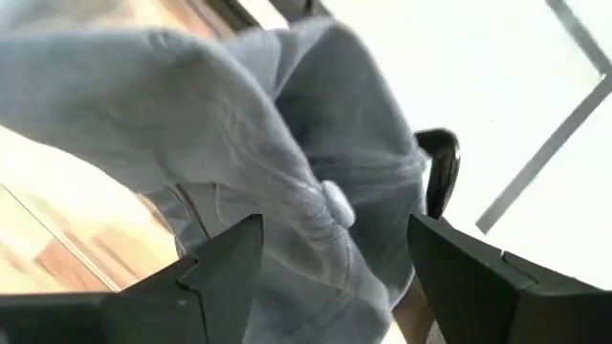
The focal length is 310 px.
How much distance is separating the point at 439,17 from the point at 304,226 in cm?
34.4

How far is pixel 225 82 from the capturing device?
0.09 m

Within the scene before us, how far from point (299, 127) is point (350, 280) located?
0.314 ft

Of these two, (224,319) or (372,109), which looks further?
(372,109)

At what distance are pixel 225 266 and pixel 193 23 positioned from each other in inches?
11.20

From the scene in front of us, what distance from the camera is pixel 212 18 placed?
0.950 feet

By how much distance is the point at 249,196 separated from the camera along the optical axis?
11.5 centimetres

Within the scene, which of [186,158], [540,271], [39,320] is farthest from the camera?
[186,158]

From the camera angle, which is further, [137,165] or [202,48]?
[137,165]

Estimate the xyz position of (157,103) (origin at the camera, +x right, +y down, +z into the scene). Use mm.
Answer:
(-49, -22, 99)

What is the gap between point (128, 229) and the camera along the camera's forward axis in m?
0.28

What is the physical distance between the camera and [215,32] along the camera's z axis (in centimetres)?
28.9

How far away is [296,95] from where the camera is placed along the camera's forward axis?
0.518 ft

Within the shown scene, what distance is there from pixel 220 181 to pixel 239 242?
0.04 metres

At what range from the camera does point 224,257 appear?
0.235 ft

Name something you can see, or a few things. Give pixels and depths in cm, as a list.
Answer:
- crown (239, 143): 9.4 cm

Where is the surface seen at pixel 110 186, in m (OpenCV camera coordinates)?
(-0.183, 0.013, 0.281)

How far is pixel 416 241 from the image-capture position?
0.322 ft
